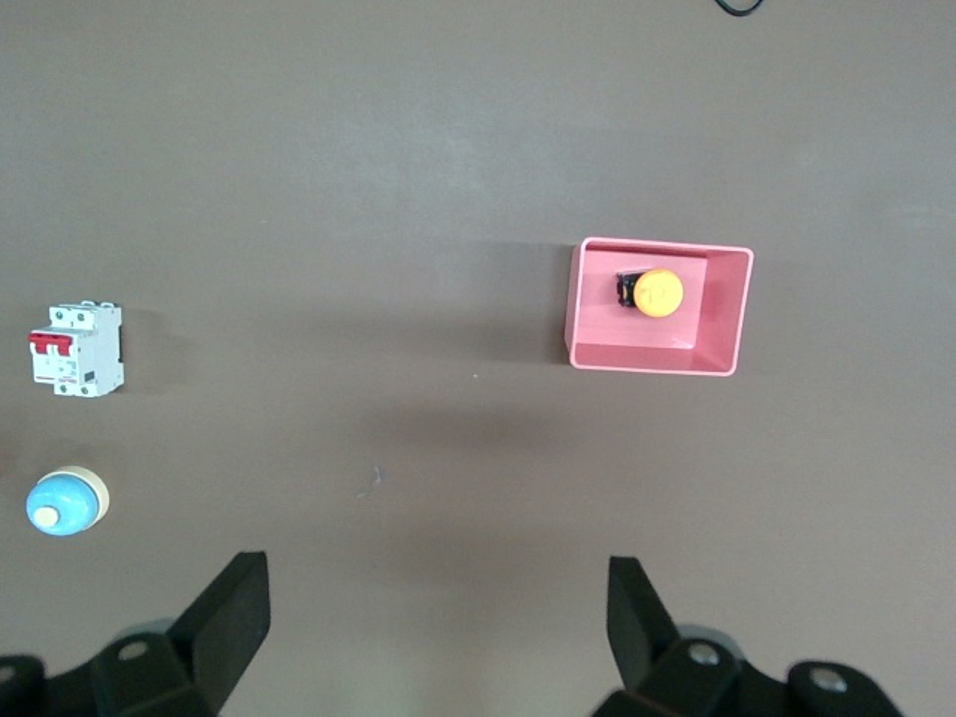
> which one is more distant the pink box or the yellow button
the pink box
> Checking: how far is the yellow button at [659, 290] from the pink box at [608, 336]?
10.4cm
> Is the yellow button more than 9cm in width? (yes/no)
no
